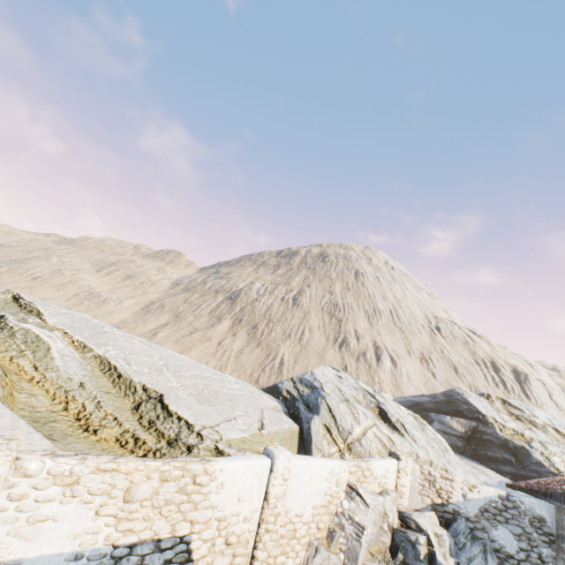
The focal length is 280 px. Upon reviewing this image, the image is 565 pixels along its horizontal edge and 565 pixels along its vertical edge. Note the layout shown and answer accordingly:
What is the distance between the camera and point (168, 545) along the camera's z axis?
6.29 metres

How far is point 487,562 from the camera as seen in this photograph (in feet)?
33.4

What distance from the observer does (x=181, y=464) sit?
261 inches

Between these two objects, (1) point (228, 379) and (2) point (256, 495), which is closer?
(2) point (256, 495)

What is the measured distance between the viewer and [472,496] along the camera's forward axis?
11023 millimetres

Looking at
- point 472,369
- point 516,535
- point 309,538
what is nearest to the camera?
point 309,538

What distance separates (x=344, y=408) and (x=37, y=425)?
11300mm

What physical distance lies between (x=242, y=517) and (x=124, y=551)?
2748 mm

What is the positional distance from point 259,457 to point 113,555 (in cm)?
362

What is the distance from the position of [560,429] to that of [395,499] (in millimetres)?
21775

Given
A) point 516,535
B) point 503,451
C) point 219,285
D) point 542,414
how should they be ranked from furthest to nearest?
1. point 219,285
2. point 542,414
3. point 503,451
4. point 516,535

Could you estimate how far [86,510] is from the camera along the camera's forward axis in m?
5.50

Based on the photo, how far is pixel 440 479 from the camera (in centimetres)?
1132

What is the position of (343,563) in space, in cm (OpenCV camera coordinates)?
(187, 858, 862)

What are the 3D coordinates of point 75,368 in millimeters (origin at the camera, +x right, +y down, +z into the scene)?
(-7185, 2987, 9805)

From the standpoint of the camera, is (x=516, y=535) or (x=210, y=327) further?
(x=210, y=327)

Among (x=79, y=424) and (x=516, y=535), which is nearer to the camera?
(x=79, y=424)

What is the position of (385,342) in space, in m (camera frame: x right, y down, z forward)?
(18.07, 10.62, 49.62)

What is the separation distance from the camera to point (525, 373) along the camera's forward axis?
4712cm

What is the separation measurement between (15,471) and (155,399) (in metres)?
5.33

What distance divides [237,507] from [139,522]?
7.83 ft

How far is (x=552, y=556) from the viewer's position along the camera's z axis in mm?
10211

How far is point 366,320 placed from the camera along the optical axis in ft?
182
